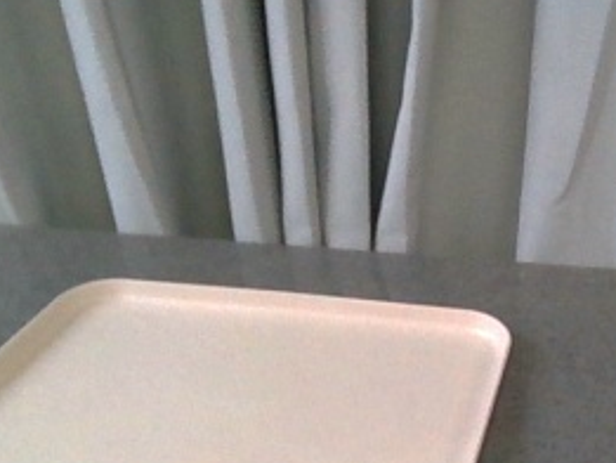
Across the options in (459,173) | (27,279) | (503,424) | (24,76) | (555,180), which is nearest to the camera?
(503,424)

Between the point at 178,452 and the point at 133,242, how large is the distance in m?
0.290

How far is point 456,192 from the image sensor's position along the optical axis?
0.688m

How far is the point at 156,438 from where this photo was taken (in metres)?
0.529

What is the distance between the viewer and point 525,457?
0.477m

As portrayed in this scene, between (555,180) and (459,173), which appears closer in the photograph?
(555,180)

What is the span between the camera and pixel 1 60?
2.535 feet

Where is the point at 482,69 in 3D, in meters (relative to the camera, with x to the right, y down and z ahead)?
(0.118, -0.108, 0.639)

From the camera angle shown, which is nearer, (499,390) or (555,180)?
(499,390)

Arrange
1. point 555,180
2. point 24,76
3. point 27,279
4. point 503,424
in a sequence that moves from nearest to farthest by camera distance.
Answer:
point 503,424 → point 555,180 → point 27,279 → point 24,76

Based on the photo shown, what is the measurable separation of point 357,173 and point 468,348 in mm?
171

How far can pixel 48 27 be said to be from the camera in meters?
0.754

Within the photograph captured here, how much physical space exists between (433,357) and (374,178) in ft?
0.576

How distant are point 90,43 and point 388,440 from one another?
1.209 feet

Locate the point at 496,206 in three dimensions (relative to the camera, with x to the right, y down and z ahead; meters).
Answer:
(0.138, -0.019, 0.686)

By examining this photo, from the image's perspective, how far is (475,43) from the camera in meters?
0.631

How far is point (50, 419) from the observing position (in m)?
0.556

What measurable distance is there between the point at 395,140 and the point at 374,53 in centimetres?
5.9

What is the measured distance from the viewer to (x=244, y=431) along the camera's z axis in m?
0.527

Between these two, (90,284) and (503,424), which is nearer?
(503,424)

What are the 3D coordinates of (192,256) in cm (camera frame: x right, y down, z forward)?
(-8.6, 2.0, 74.4)

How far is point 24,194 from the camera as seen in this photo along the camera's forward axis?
81.4 cm

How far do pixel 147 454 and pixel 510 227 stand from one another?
0.317 m
